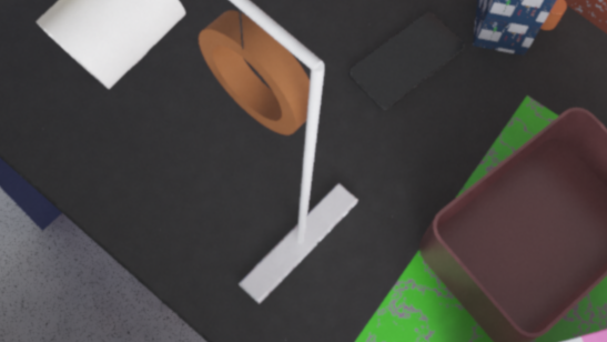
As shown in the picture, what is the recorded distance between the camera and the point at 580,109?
81.9cm

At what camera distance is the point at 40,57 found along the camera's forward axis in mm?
911

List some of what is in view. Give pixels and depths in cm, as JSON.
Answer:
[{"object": "mug", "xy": [112, 16], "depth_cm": 56.4}, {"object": "bin", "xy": [544, 228], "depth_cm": 84.6}]

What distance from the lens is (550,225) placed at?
2.781 ft

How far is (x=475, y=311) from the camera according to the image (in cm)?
78.8

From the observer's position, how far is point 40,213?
4.834 ft

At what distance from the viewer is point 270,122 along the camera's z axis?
2.023ft

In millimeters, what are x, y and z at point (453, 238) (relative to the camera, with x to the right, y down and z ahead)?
(172, 77, 838)

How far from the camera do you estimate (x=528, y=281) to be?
82.2 cm

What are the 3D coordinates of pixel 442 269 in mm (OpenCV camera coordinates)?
(151, 107, 797)

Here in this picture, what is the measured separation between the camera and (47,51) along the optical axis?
91.5cm
